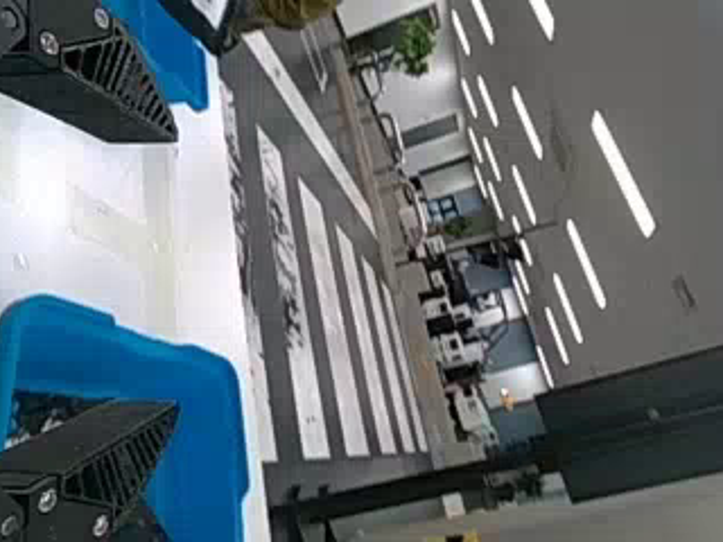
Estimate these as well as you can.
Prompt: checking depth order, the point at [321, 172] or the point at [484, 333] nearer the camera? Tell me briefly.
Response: The point at [321, 172], by the look of it.

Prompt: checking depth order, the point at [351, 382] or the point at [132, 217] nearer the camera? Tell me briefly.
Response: The point at [132, 217], by the look of it.

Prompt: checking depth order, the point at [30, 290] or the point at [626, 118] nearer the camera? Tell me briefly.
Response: The point at [30, 290], by the look of it.

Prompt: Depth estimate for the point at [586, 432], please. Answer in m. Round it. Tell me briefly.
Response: Depth: 1.5 m.

